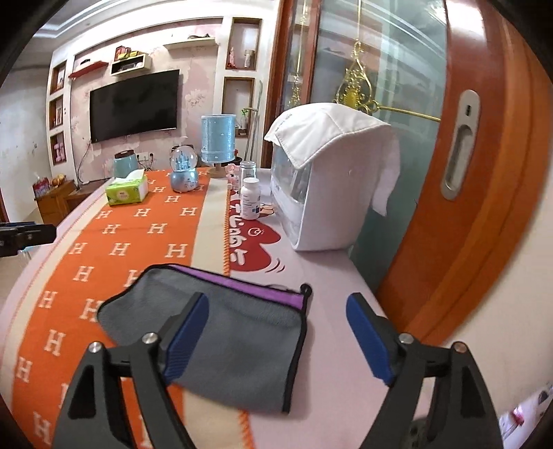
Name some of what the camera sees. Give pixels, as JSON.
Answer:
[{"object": "orange door", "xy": [484, 172]}]

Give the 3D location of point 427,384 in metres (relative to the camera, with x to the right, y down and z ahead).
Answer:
(0.233, 0.228, 0.204)

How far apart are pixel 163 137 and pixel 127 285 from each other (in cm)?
204.8

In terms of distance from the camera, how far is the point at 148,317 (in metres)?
0.255

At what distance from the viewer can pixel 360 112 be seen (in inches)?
11.58

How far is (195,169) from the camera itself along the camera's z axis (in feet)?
2.156

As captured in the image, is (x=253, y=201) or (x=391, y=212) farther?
(x=253, y=201)

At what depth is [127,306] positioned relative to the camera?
0.252 m

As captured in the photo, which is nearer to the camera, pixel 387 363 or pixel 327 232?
pixel 387 363

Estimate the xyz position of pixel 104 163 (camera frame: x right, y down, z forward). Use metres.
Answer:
(-1.975, -0.847, 1.696)

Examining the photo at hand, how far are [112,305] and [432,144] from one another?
554mm

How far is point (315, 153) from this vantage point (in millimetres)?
292

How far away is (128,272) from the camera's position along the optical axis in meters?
0.333

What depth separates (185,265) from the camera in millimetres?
367

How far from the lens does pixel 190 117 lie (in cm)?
173.2

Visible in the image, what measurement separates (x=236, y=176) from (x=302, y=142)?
412mm

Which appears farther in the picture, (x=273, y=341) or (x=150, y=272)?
(x=150, y=272)

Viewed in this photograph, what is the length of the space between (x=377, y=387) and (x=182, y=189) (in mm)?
722
